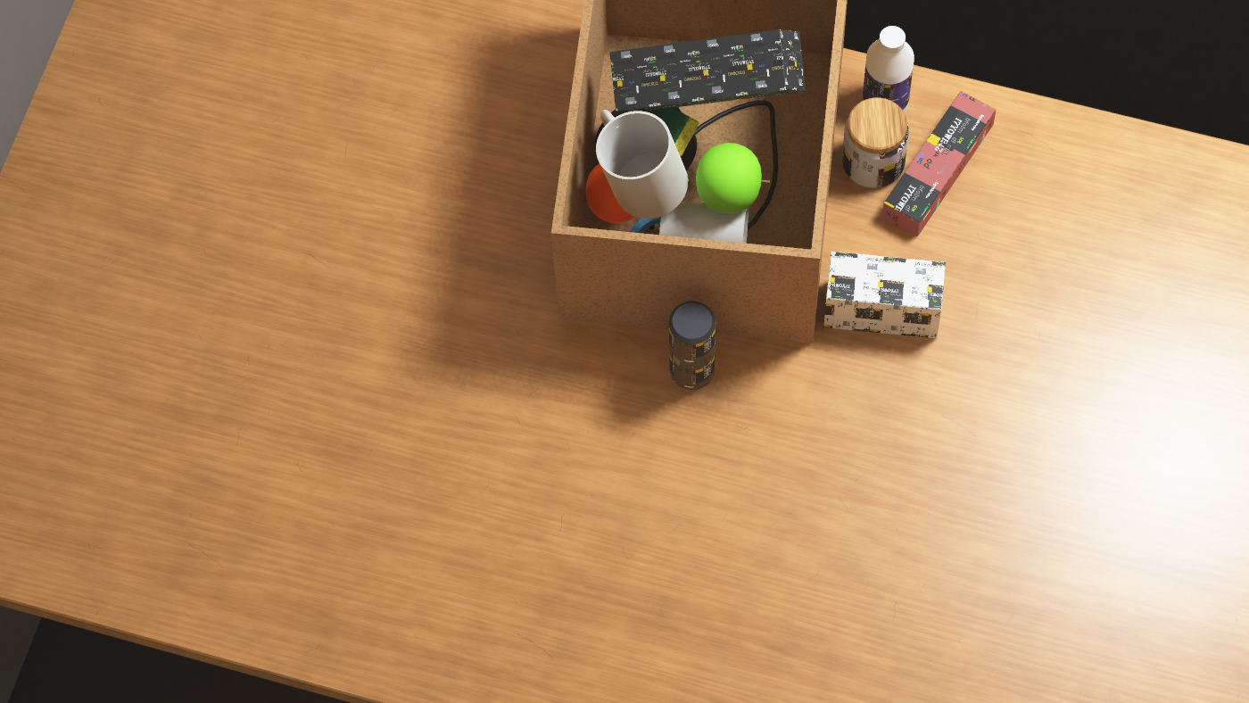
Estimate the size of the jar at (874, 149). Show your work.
Actual span ≈ 11.0 cm
Endpoints: (870, 187), (880, 98)
Span in pixels = √((880 - 870)² + (187 - 98)²) = 90 px
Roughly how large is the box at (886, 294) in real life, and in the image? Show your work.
Actual span ≈ 13.2 cm
Endpoints: (827, 289), (941, 300)
Span in pixels = √((941 - 827)² + (300 - 289)²) = 115 px
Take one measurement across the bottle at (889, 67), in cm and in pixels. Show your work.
Actual span ≈ 5.6 cm
Endpoints: (865, 64), (912, 70)
Span in pixels = √((912 - 865)² + (70 - 64)²) = 47 px
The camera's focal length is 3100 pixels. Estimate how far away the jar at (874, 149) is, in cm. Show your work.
Depth = focal length × actual span / span in pixels = 3100 × 11.0 / 90 = 378.9 cm
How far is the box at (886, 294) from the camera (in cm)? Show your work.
Depth = focal length × actual span / span in pixels = 3100 × 13.2 / 115 = 355.8 cm
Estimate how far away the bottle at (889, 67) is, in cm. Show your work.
Depth = focal length × actual span / span in pixels = 3100 × 5.6 / 47 = 369.4 cm
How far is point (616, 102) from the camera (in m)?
3.56
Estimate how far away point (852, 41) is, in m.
4.31
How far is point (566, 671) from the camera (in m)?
3.46
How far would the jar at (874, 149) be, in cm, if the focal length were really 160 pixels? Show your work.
Depth = focal length × actual span / span in pixels = 160 × 11.0 / 90 = 19.6 cm
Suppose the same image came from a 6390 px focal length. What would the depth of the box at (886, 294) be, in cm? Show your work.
Depth = focal length × actual span / span in pixels = 6390 × 13.2 / 115 = 733.5 cm
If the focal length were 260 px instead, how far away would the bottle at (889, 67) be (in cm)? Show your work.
Depth = focal length × actual span / span in pixels = 260 × 5.6 / 47 = 31.0 cm
